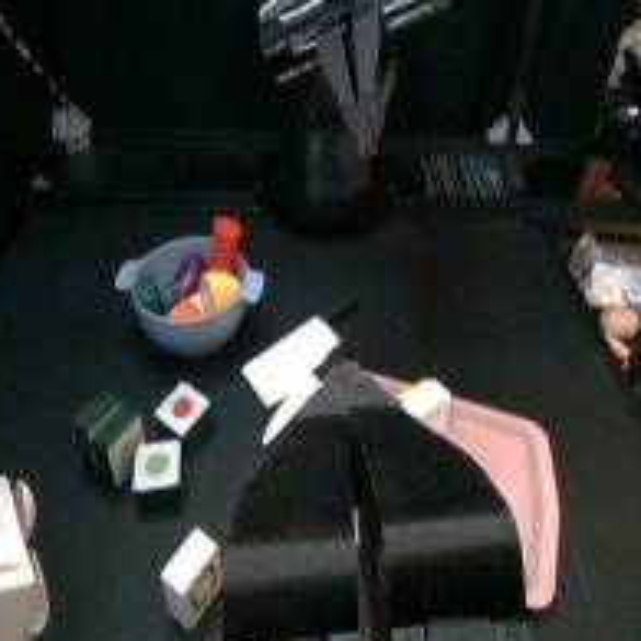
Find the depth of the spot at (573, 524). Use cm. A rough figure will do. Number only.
41
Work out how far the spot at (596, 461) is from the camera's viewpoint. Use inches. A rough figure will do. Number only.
17
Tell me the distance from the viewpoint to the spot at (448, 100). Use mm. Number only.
830
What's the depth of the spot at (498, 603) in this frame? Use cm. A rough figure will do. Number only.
7
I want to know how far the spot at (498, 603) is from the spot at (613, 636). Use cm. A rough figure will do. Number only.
36
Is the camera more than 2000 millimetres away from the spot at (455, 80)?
No.
